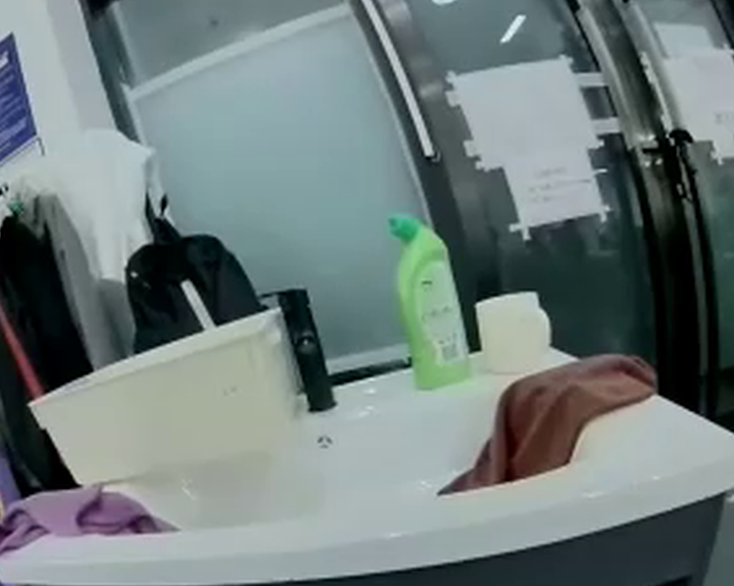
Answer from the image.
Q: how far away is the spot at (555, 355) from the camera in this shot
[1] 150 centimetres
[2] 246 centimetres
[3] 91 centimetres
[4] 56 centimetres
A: [4] 56 centimetres
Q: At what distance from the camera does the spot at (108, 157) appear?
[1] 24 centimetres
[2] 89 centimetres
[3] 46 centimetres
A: [2] 89 centimetres
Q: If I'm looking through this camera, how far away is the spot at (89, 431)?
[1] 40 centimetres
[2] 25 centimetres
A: [1] 40 centimetres
